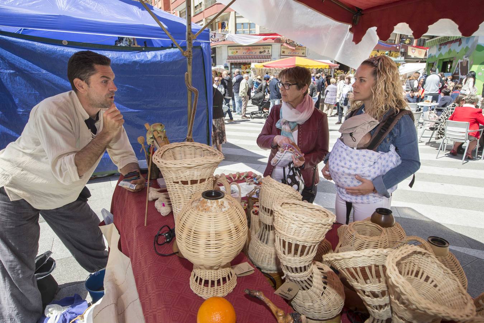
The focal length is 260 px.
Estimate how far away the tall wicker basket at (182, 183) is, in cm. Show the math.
Endpoints: (157, 150), (179, 211)
Real size ≈ 26.8 cm
Apparent size = √((179 - 157)² + (211 - 150)²) = 65 px
Depth = focal length · real size / apparent size = 260 · 26.8 / 65 = 107.2 cm
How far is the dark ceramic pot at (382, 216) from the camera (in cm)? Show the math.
Endpoints: (370, 218), (394, 218)
Real size ≈ 10.5 cm
Apparent size = 394 - 370 = 24 px
Depth = focal length · real size / apparent size = 260 · 10.5 / 24 = 113.8 cm
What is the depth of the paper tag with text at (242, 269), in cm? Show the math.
Endpoints: (234, 273), (253, 266)
Real size ≈ 7.9 cm
Apparent size = √((253 - 234)² + (273 - 266)²) = 20 px
Depth = focal length · real size / apparent size = 260 · 7.9 / 20 = 102.7 cm
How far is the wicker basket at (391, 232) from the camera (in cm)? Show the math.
Endpoints: (368, 217), (394, 247)
Real size ≈ 17.1 cm
Apparent size = √((394 - 368)² + (247 - 217)²) = 40 px
Depth = focal length · real size / apparent size = 260 · 17.1 / 40 = 111.2 cm
